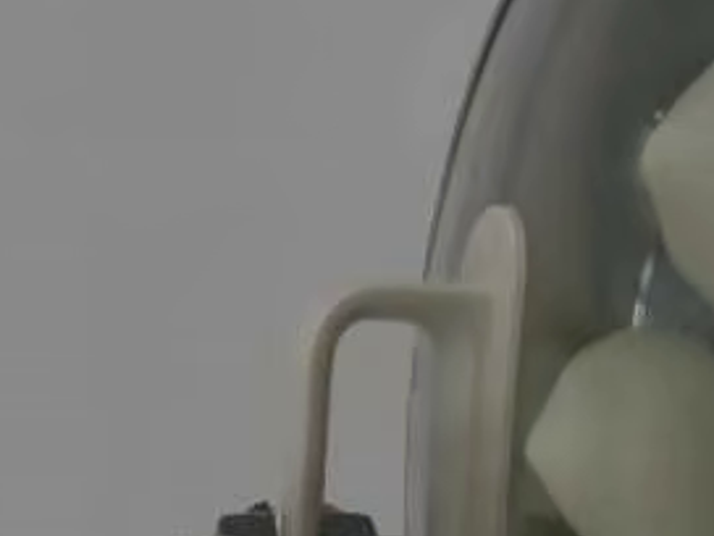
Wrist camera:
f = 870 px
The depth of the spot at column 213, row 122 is 495 mm.
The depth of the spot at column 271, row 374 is 491 mm.
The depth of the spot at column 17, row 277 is 475 mm.
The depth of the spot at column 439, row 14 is 517 mm.
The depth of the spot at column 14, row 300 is 474 mm.
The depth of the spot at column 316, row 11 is 506 mm.
